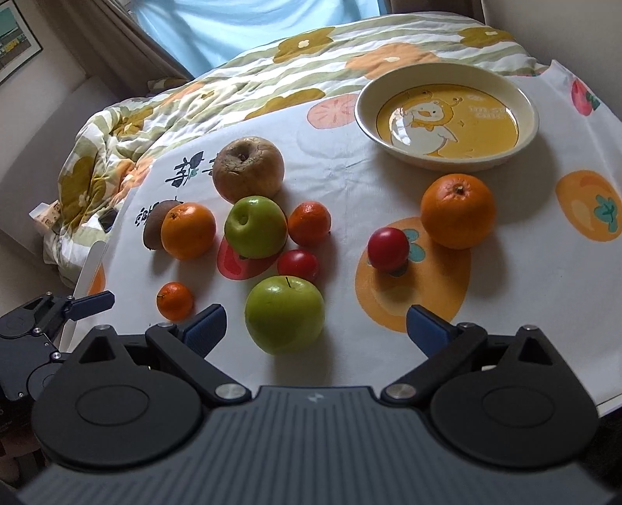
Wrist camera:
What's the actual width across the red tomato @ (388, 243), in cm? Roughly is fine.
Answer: roughly 3 cm
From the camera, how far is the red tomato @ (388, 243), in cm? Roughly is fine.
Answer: roughly 20 cm
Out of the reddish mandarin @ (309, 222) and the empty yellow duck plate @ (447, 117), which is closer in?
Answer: the reddish mandarin
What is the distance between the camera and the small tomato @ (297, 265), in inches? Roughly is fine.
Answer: roughly 9 in
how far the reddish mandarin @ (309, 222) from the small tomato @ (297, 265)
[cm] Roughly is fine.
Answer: roughly 4 cm
